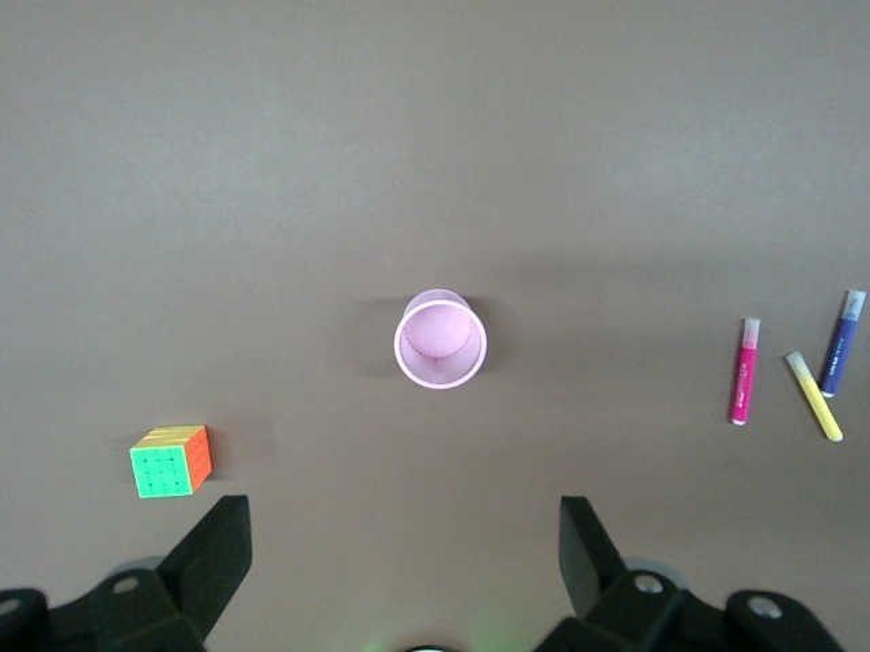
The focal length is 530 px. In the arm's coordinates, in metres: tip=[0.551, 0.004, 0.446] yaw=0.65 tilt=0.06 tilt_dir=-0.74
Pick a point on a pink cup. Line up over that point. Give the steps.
Pink cup: pixel (439, 333)
Where the gripper would land: (425, 330)
Error right in the picture: about 0.016 m
Error up in the picture: about -0.004 m
Picture right, in the arm's axes = (cos(yaw), sin(yaw)) = (cos(0.65), sin(0.65)) = (0.796, 0.605)
Picture up, in the arm's axes = (-sin(yaw), cos(yaw)) = (-0.605, 0.796)
Move = error right * picture right + error up * picture up = 0.016 * (0.796, 0.605) + (-0.004) * (-0.605, 0.796) = (0.015, 0.006) m
Target = tip + move = (0.551, 0.004) + (0.015, 0.006) = (0.566, 0.010) m
Distance to move = sqrt(0.015^2 + 0.006^2) = 0.016 m
Lined up before the move (within 0.02 m)? 0.016 < 0.02, so yes
